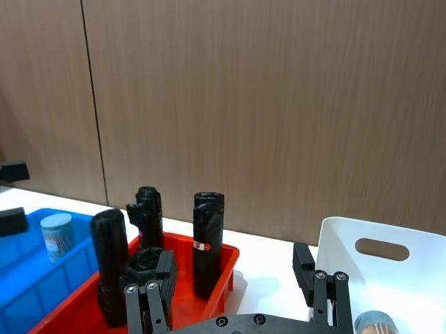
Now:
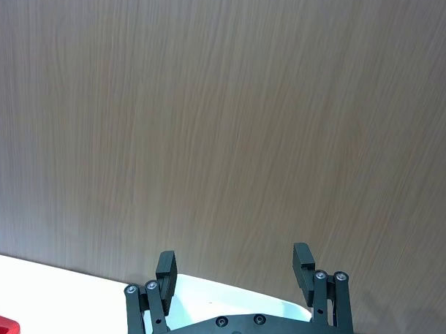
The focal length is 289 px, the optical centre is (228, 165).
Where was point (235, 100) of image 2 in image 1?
[365, 83]
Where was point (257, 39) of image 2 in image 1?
[381, 34]
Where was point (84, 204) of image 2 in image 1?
[248, 178]
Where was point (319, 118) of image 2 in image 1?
[439, 86]
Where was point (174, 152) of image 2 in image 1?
[317, 130]
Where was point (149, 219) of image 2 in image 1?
[298, 185]
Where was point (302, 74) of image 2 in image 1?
[421, 54]
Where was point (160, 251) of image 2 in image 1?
[307, 211]
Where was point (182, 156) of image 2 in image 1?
[324, 132]
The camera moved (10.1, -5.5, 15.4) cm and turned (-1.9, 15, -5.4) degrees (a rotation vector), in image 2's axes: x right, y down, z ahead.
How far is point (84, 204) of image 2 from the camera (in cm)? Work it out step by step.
Same point in image 1: (248, 178)
Lens distortion: small
Without the rotation = (248, 178) rotated by (1.9, -15, 5.4) degrees = (171, 167)
Shift in x = 171 − 84 = 87 px
Pixels from centre = 171 − 228 = -57 px
Depth = (focal length × move right − pixels from centre × move ahead) ÷ shift = (289 × 10.1 − (-57) × 15.4) ÷ 87 = (2918.9 − (-877.8)) ÷ 87 = 3796.7 ÷ 87 = 43.6 cm
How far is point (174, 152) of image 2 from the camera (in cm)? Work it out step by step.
Same point in image 1: (317, 130)
Lens distortion: small
Without the rotation = (317, 130) rotated by (1.9, -15, 5.4) degrees = (242, 127)
Shift in x = 242 − 174 = 68 px
Pixels from centre = 242 − 228 = 14 px
Depth = (focal length × move right − pixels from centre × move ahead) ÷ shift = (289 × 10.1 − 14 × 15.4) ÷ 68 = (2918.9 − 215.6) ÷ 68 = 2703.3 ÷ 68 = 39.8 cm
